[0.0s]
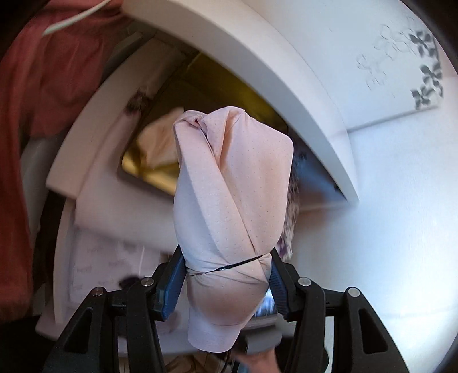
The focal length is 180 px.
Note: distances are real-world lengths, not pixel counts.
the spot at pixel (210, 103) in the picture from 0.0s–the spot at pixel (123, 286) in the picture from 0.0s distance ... 0.37 meters
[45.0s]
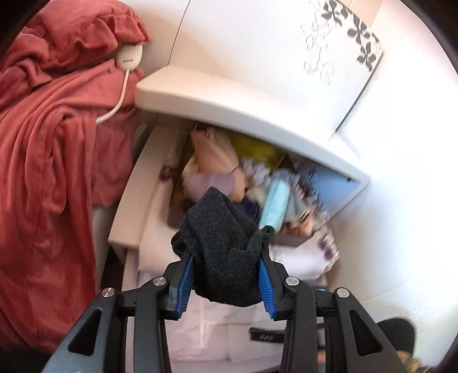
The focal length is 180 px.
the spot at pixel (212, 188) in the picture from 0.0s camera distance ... 0.09 meters
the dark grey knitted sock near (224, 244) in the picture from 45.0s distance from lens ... 0.11 meters
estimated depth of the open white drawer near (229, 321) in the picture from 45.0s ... 0.31 meters
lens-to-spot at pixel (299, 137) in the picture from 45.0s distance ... 0.26 meters
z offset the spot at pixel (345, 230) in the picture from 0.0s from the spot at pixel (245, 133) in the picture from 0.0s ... 0.25 meters
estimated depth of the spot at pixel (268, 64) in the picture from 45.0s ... 0.34 meters
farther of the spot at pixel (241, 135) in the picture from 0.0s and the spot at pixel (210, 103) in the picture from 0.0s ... The spot at pixel (210, 103) in the picture from 0.0s
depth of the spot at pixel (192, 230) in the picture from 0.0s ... 0.09 meters
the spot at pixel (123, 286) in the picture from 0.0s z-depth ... 0.25 meters
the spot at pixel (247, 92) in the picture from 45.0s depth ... 0.32 meters
